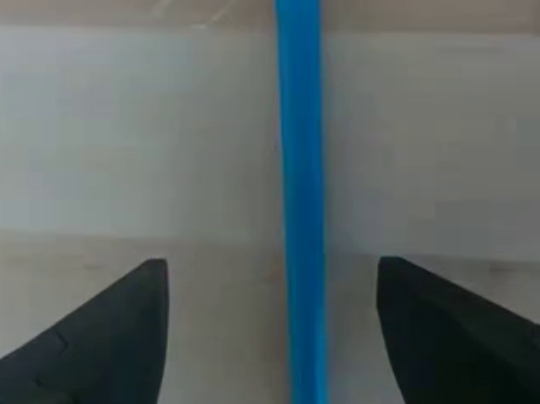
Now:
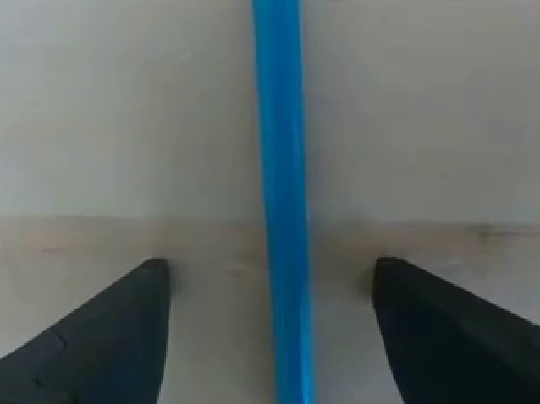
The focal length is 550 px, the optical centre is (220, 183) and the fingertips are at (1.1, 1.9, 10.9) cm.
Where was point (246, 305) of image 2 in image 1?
[267, 324]
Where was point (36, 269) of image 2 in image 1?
[75, 282]
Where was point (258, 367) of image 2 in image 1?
[276, 384]
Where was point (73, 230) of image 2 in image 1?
[113, 249]
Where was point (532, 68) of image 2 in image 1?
out of view
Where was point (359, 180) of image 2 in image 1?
[376, 213]
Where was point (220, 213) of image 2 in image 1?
[245, 238]
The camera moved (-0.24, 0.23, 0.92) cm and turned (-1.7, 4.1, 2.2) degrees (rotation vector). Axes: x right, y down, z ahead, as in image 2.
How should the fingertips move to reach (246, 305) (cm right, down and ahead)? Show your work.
In image 1: (267, 324)
Lens distortion: small
With the camera's turn undone = (267, 324) rotated by (1.7, -4.1, -2.2) degrees = (232, 305)
Parallax in x = 232 - 246 = -14 px
Pixels from centre = 232 - 220 = 12 px
Depth = (focal length · move right - pixels from centre · move ahead) / parallax = (550 · (-0.24) - 12 · 0.92) / (-14) = (-132 - 11.04) / (-14) = -143.04 / (-14) = 10.2 cm
Right of the camera = (x - centre x) · depth / focal length = (246 - 220) · 10.2 / 550 = 0.5 cm
Down from the camera = (y - centre y) · depth / focal length = (305 - 183) · 10.2 / 550 = 2.3 cm
From the fingertips = (right, down, depth) - fingertips = (0.5, 2.3, 10.2) - (1.1, 1.9, 10.9) = (-0.6, 0.4, -0.7) cm
If I closed now, would that point be between the fingertips? yes
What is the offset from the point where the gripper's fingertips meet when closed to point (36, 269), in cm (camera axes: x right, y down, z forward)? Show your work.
In image 1: (75, 282)
Lens distortion: small
With the camera's turn undone = (75, 282) rotated by (1.7, -4.1, -2.2) degrees = (37, 274)
Parallax in y = 274 - 269 = 5 px, too small to triangulate
Estimated depth ≈ 10.4 cm
Right of the camera = (x - centre x) · depth / focal length = (36 - 220) · 10.4 / 550 = -3.5 cm
Down from the camera = (y - centre y) · depth / focal length = (269 - 183) · 10.4 / 550 = 1.6 cm
From the fingertips = (right, down, depth) - fingertips = (-3.5, 1.6, 10.4) - (1.1, 1.9, 10.9) = (-4.6, -0.3, -0.5) cm
If I closed now, would that point be between the fingertips? maybe
